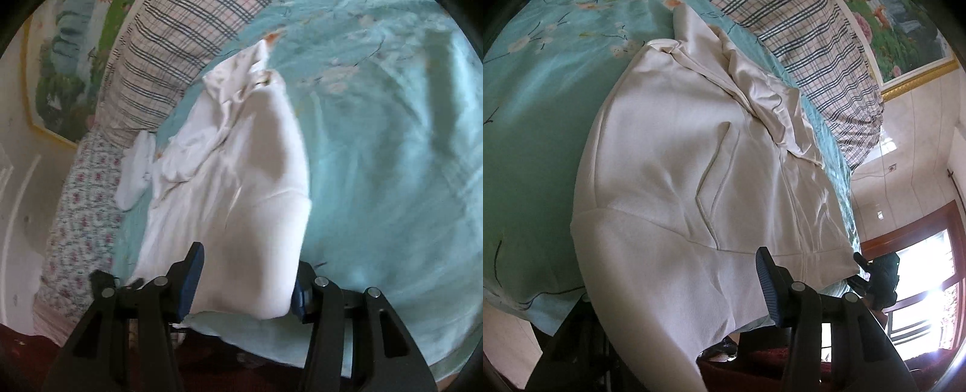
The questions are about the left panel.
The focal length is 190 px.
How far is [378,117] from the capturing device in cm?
8.6

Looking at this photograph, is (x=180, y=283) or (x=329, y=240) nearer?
(x=180, y=283)

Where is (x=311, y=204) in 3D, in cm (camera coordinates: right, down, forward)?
(4.4, 0.3, 11.0)

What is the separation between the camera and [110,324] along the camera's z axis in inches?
1.76

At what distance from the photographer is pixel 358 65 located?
0.110m

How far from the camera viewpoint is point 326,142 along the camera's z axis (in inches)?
4.48

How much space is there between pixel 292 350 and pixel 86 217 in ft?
2.959

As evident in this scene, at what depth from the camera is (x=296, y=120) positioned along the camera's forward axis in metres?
0.148

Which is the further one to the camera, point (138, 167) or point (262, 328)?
point (138, 167)

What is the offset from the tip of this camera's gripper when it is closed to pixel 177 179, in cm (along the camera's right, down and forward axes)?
(-11.7, -7.3, 20.4)

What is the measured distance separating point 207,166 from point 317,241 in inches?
8.96

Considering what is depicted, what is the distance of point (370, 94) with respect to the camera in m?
0.094

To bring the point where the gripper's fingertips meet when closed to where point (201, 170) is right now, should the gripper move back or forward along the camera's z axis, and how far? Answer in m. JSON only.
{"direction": "forward", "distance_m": 0.169}

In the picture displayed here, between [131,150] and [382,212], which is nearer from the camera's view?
[382,212]

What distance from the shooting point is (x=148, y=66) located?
0.481 metres

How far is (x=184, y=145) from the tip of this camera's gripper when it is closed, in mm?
311

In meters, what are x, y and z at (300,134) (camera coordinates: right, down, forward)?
(0.047, -0.051, 0.135)

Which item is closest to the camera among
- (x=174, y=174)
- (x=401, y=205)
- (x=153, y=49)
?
(x=401, y=205)

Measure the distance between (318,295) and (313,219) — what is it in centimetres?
4.9

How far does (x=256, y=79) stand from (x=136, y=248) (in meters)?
0.592

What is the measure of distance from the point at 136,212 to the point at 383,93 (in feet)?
2.786

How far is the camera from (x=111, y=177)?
811 mm

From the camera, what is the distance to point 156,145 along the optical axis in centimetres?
76.1

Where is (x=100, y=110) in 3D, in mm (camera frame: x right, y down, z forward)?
(-775, -489, 732)

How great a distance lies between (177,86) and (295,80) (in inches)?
22.11

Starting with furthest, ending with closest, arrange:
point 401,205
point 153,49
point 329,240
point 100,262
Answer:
point 100,262, point 153,49, point 329,240, point 401,205

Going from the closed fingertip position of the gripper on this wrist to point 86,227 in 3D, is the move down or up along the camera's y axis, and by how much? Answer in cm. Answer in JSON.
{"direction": "down", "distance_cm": 8.9}
